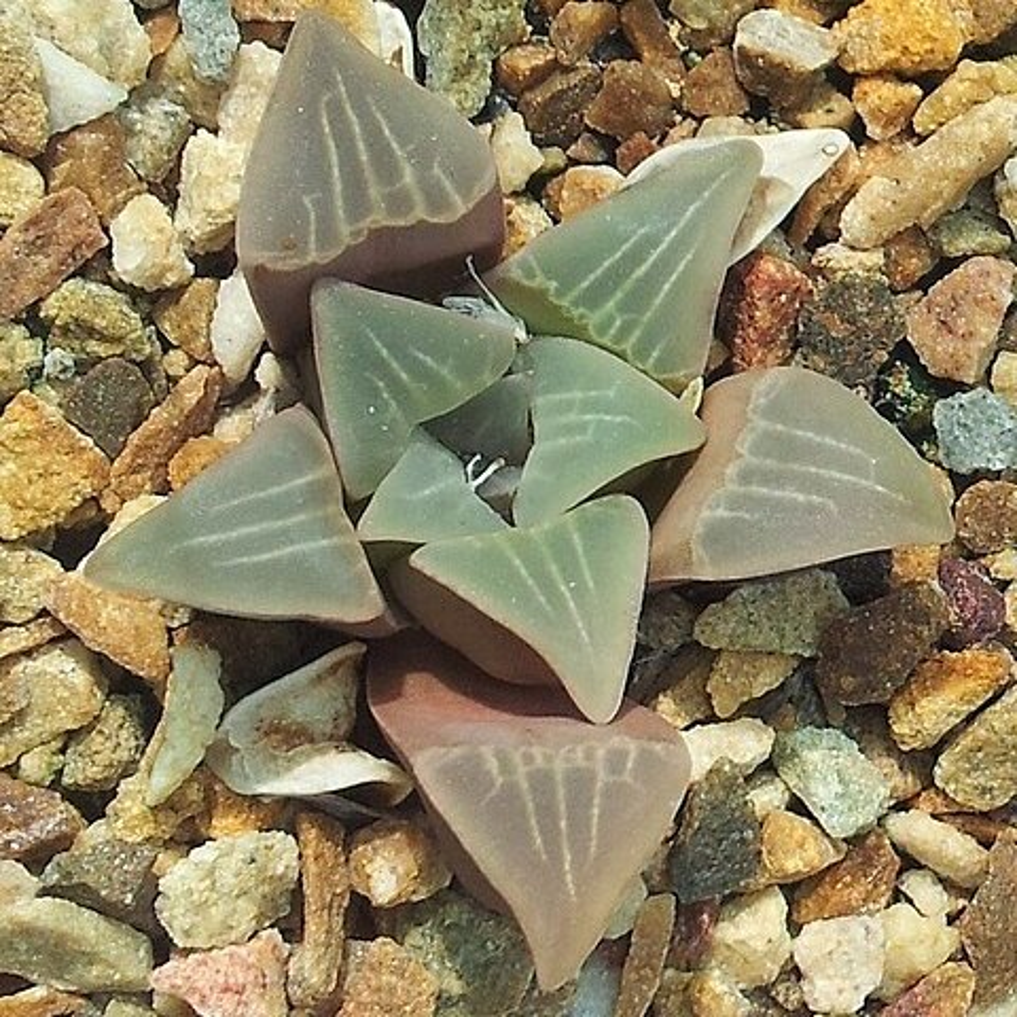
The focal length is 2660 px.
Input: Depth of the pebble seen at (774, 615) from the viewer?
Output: 5.2 inches
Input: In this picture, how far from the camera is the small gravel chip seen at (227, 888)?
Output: 4.9 inches
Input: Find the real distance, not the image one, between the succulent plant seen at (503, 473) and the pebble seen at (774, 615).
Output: 0.6 inches
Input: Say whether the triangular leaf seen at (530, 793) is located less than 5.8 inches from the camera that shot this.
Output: yes
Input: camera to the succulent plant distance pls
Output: 5.1 inches
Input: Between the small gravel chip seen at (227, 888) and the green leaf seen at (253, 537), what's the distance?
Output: 0.7 inches
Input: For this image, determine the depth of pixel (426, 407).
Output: 4.9 inches
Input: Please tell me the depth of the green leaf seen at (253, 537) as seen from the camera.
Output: 4.7 inches
